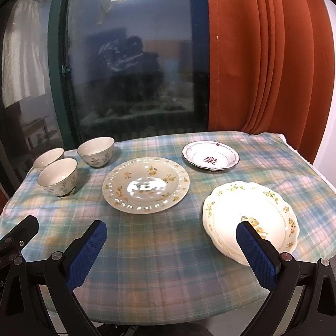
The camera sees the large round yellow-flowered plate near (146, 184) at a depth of 395 mm.
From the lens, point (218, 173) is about 436 mm away.
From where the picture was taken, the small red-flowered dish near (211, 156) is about 506 mm away.
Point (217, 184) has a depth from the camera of 397 mm.
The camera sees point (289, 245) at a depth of 202 mm.
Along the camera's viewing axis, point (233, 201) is 327 mm out.
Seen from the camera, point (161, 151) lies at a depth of 551 mm.
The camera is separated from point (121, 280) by 204 mm.
